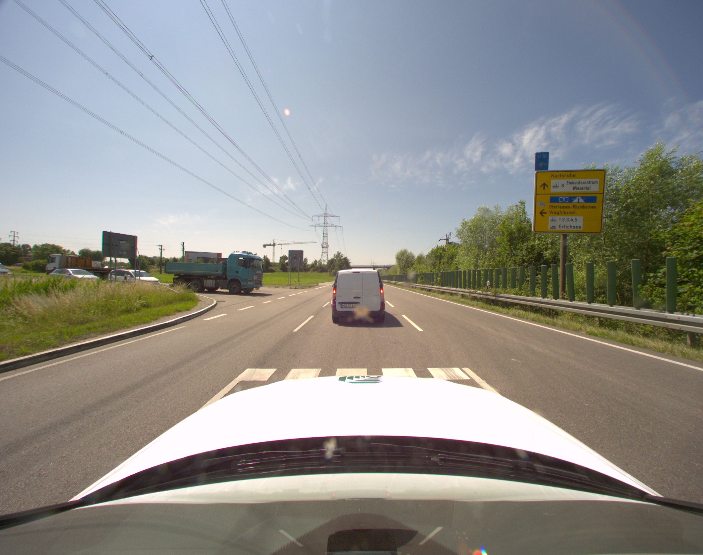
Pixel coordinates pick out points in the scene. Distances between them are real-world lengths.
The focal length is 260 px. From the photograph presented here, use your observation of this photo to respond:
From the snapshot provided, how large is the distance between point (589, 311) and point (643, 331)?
1.19 m

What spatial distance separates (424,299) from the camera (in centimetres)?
1733

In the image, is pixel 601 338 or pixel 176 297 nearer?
pixel 601 338

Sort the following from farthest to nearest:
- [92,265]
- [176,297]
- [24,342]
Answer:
[92,265] → [176,297] → [24,342]

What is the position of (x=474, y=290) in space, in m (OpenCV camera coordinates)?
(6.29, 0.79, 13.98)

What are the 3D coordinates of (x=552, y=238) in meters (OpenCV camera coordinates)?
(9.83, -1.88, 13.21)

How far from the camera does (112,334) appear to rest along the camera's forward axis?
6.62 meters

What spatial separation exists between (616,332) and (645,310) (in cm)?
79

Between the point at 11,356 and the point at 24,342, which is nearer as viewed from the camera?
the point at 11,356

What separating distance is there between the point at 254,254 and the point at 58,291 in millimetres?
14433

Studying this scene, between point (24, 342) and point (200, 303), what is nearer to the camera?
point (24, 342)

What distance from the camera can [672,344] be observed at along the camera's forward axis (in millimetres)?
5272

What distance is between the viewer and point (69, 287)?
1000cm

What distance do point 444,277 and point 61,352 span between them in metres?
20.6

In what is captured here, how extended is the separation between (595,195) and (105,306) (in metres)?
18.8

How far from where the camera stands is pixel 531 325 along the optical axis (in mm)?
7977

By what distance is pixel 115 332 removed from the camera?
6.75m

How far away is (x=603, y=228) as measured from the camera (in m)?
12.1

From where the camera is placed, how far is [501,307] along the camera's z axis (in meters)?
12.5

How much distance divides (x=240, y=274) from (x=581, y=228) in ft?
69.5

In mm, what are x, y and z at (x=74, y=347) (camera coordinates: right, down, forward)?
(-5874, 1471, 5472)

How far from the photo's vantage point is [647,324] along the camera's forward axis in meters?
6.21

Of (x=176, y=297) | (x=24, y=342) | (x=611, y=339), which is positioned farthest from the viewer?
(x=176, y=297)
